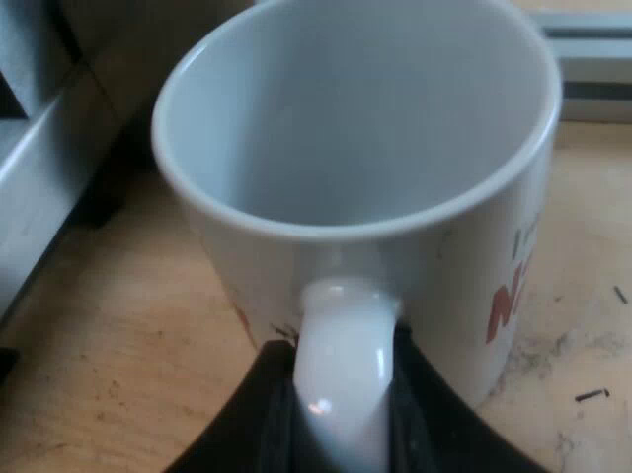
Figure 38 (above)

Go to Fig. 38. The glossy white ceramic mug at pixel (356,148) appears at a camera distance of 6.7 in.
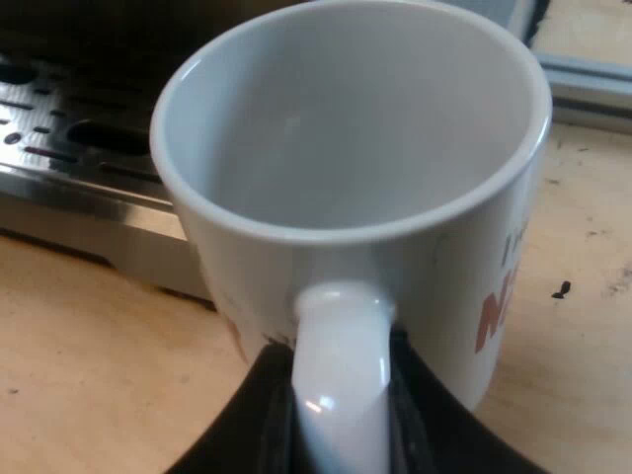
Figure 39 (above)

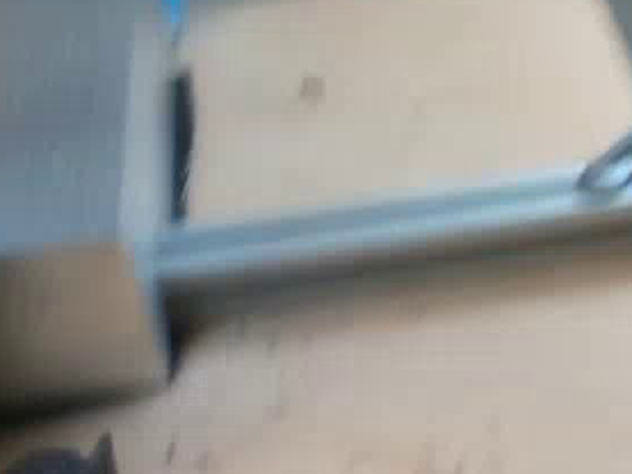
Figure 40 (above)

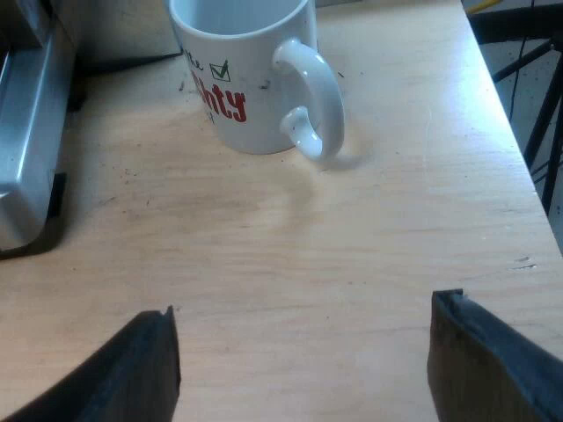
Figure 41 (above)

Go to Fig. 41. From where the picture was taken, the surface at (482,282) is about 11.5 in away.
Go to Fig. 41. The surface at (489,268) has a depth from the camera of 11.7 in.
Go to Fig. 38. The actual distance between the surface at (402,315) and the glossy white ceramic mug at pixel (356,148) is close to 2.8 in.
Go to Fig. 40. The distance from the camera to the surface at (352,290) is 22.7 in.
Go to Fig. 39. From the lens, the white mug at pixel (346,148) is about 6.8 in away.
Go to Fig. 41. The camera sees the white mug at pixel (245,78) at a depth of 11.9 in.
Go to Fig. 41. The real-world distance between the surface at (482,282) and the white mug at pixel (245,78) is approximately 6.8 in.
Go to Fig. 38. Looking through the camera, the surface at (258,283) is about 4.6 in away.
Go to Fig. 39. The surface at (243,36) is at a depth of 5.7 in.
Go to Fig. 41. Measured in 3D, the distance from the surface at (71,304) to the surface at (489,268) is 9.4 in.
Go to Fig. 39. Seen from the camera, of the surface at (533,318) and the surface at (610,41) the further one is the surface at (610,41).
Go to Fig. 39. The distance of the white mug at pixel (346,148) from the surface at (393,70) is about 1.1 in.
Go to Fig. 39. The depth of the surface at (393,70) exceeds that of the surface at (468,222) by 1.9 in.
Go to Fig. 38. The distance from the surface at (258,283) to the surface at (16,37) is 6.1 in.
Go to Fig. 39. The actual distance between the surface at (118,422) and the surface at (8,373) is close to 2.8 in.
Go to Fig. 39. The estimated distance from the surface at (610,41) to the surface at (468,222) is 15.8 in.
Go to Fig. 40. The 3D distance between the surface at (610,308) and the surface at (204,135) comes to 9.2 in.
